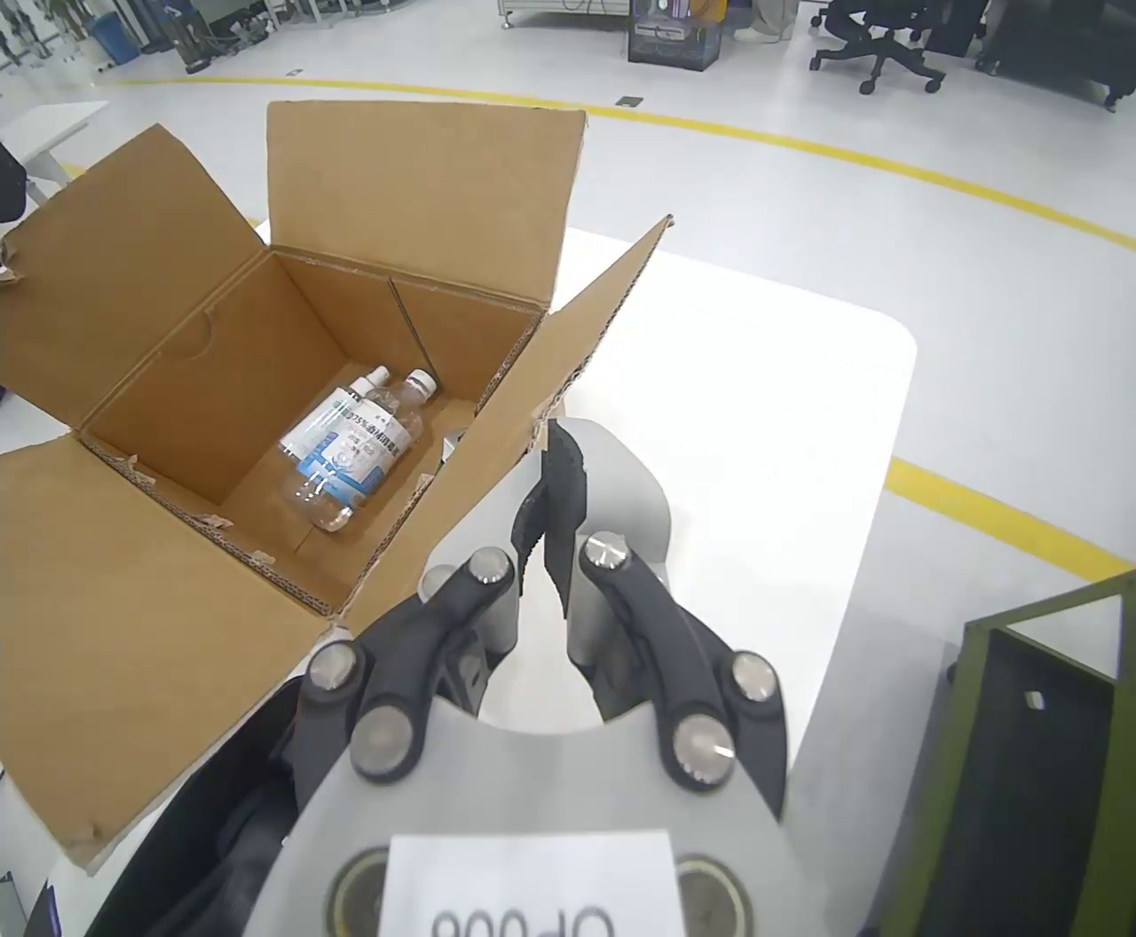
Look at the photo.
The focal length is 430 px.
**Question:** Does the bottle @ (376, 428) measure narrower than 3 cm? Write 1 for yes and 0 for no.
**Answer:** 0

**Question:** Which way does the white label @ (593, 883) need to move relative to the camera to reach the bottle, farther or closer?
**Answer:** farther

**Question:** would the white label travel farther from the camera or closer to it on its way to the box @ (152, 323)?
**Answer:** farther

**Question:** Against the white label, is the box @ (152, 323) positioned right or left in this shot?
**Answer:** left

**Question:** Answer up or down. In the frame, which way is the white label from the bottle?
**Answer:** down

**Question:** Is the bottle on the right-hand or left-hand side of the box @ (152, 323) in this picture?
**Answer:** right

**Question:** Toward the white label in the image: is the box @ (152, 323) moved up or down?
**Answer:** down

